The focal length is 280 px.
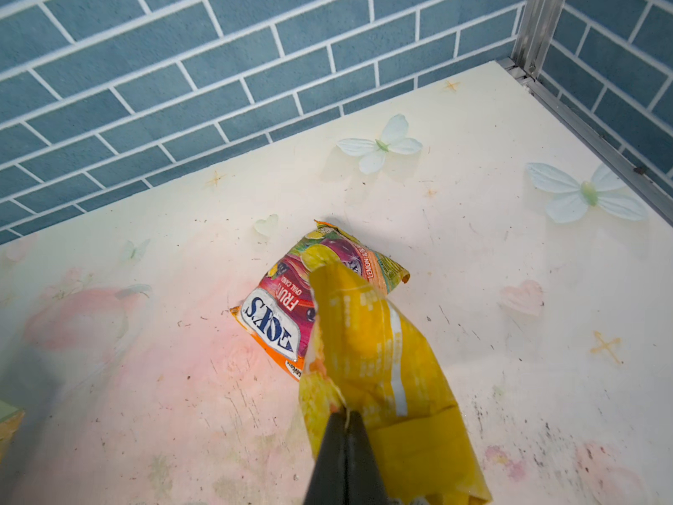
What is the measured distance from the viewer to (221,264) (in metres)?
0.358

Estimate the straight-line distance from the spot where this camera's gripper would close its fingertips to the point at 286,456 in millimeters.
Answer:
187

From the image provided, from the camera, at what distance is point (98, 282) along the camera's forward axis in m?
0.390

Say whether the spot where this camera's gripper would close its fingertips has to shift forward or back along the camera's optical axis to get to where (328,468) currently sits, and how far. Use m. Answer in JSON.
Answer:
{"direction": "back", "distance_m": 0.025}

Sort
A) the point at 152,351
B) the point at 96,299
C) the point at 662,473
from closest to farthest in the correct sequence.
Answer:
the point at 662,473, the point at 152,351, the point at 96,299

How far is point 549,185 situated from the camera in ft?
1.033

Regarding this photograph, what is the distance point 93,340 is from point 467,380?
0.419 m

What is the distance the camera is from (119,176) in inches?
18.42

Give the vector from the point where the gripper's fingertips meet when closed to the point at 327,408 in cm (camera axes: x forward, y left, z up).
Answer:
(0.1, 0.4, 0.5)

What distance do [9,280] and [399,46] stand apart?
66.0cm

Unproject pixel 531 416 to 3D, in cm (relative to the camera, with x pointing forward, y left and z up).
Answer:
(21.5, -15.3, -12.1)

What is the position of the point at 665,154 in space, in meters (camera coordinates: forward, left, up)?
(0.321, -0.374, 0.105)

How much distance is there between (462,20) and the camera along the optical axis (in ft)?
1.349

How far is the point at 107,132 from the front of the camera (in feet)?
1.357

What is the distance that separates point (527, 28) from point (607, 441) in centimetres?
50.4

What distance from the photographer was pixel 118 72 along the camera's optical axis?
36.3cm

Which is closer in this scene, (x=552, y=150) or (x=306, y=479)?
(x=306, y=479)

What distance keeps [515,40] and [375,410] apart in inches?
22.50

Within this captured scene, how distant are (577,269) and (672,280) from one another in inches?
2.79

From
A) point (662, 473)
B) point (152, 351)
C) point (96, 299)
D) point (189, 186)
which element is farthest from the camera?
point (189, 186)

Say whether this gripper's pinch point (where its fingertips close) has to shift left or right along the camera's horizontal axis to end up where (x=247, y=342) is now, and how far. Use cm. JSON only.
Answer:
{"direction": "left", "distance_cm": 9.5}

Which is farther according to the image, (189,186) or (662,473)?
(189,186)

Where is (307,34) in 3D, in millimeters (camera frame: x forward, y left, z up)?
(379, 37, 262)

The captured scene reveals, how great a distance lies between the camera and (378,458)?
0.080 metres

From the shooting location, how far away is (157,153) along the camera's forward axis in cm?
45.4

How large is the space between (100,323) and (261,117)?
34.2 cm
